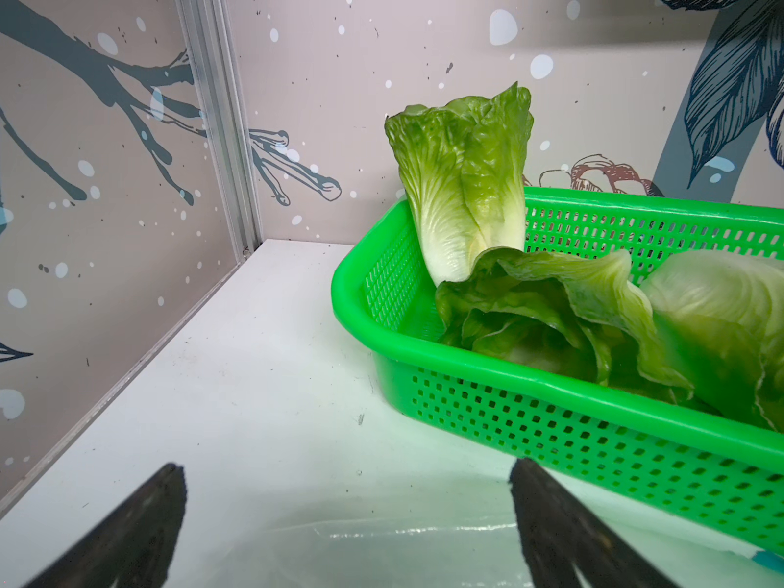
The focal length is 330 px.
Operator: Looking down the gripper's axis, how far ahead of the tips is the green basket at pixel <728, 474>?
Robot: Still 3.5 centimeters.
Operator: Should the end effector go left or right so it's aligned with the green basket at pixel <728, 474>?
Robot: The green basket at pixel <728, 474>? right.
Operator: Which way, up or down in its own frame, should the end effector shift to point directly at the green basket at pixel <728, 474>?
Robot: It's down.
